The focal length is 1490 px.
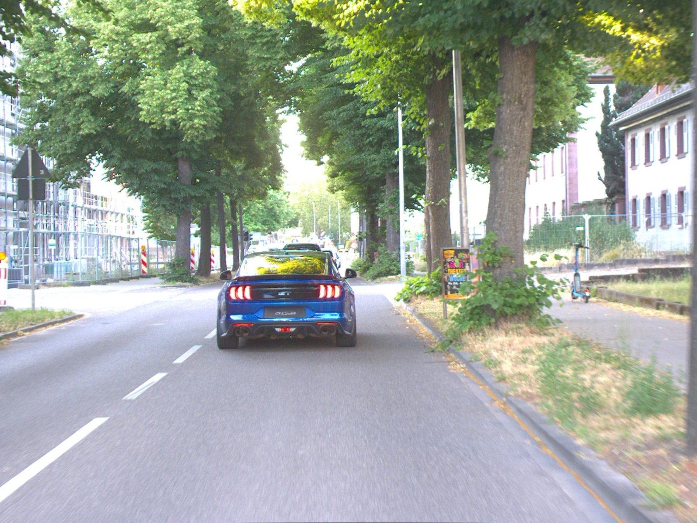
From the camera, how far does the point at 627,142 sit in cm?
7621

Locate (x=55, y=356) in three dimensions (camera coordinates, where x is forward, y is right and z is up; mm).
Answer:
(21289, -4174, -1344)

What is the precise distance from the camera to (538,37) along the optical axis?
18.1 m

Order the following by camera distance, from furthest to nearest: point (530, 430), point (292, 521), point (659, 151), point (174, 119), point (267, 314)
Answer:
1. point (659, 151)
2. point (174, 119)
3. point (267, 314)
4. point (530, 430)
5. point (292, 521)

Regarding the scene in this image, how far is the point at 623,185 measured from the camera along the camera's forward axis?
250 feet

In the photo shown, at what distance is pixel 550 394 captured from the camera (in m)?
13.4

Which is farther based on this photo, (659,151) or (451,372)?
(659,151)

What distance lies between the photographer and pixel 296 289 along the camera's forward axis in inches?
764

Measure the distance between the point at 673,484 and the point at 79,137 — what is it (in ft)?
172

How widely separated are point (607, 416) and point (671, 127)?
5625 centimetres

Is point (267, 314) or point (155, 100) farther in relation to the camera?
point (155, 100)

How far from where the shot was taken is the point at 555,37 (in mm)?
18720

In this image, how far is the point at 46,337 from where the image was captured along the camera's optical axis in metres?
26.0

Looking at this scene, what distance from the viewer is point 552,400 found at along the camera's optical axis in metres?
13.0

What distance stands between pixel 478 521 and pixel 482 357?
32.5 feet

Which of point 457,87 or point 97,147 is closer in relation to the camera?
point 457,87

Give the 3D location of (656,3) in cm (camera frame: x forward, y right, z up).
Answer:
(2038, 421, 350)

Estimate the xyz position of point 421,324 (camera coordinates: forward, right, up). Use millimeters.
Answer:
(26532, 1286, -1121)

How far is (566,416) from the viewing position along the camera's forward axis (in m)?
11.9

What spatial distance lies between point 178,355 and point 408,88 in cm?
1164

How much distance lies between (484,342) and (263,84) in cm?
4961

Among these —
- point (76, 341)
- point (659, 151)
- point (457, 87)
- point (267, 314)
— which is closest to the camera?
point (267, 314)

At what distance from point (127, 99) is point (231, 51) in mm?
4528
